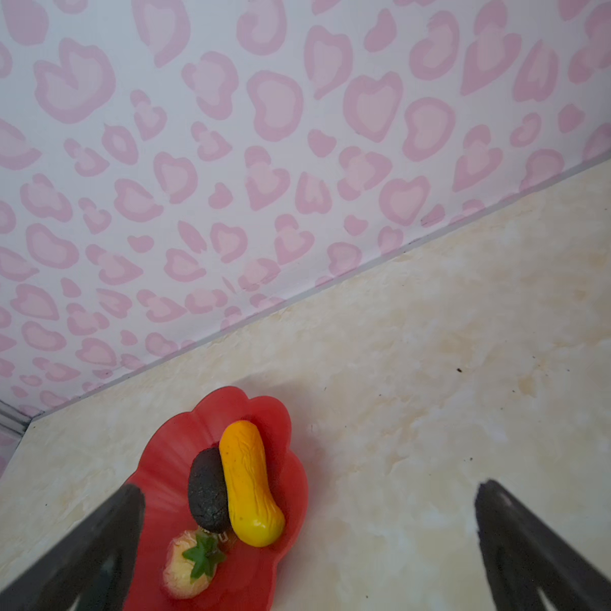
If the photo were flipped vertically, which side would the dark avocado be on, right or left?
=> left
From the camera's perspective, should a hand pushing the dark avocado sideways toward the gripper start on its left or right side?
=> left
